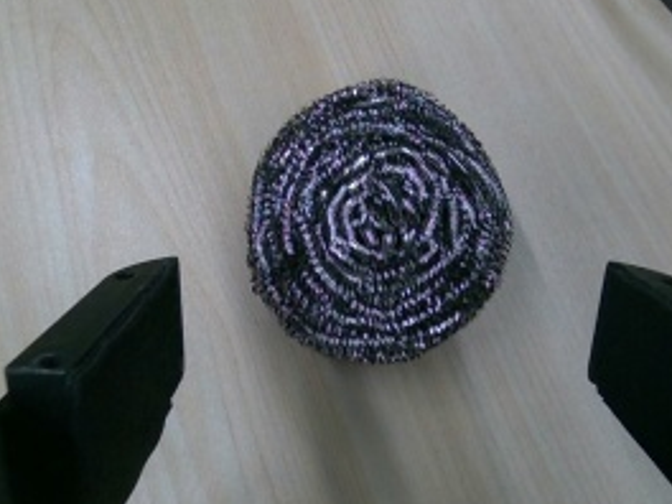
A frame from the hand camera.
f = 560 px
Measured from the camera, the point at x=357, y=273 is 4.5 inches away.
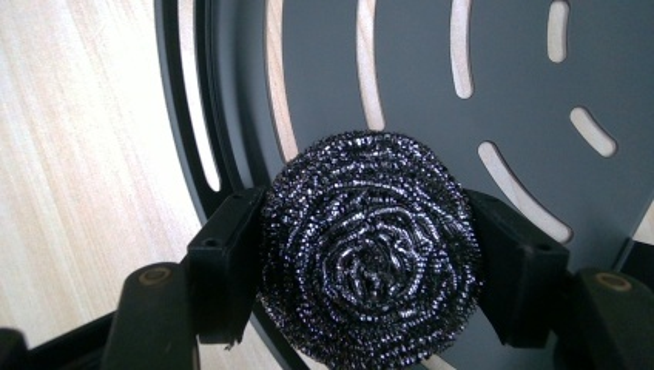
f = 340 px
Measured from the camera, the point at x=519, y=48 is 5.6 inches away.
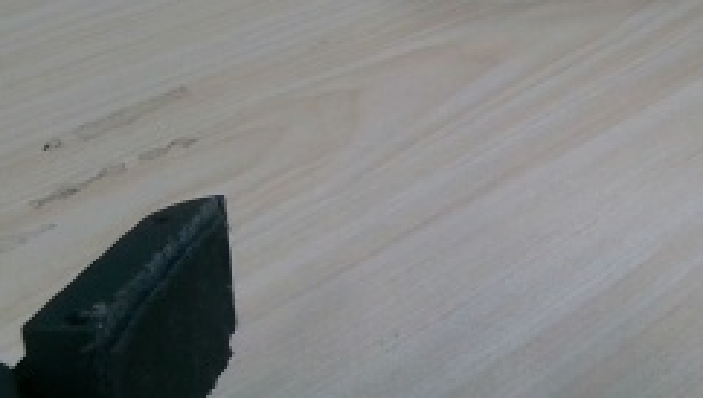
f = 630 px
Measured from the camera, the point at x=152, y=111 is 9.1 inches away.
